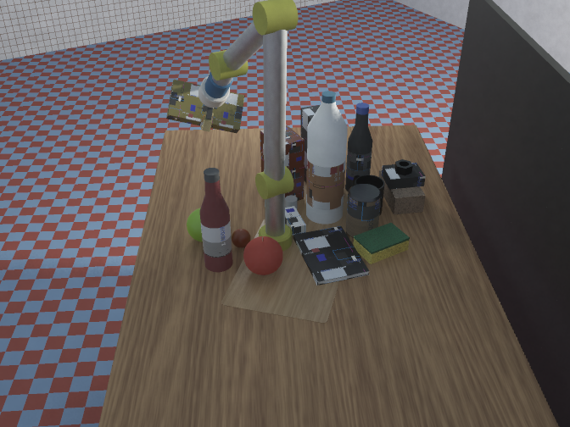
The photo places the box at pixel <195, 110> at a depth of 1.55 m.
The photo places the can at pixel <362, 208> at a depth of 1.40 m.
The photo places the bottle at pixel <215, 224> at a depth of 1.30 m.
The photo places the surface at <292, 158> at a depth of 1.51 m.
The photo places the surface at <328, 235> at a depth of 1.45 m.
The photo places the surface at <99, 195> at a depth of 2.77 m.
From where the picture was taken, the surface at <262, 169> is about 1.59 m away.
